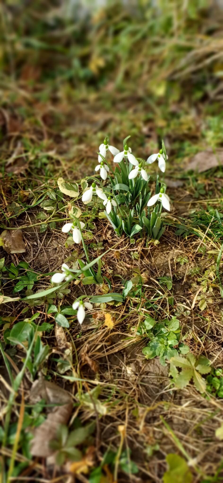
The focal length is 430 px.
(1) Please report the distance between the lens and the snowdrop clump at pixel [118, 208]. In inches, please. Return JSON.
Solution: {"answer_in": 19.8}
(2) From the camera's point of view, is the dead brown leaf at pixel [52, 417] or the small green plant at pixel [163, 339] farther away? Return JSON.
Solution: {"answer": "small green plant"}
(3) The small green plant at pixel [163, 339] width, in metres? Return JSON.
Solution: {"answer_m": 0.051}
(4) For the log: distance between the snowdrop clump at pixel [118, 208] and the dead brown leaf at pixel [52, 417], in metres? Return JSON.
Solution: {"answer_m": 0.237}
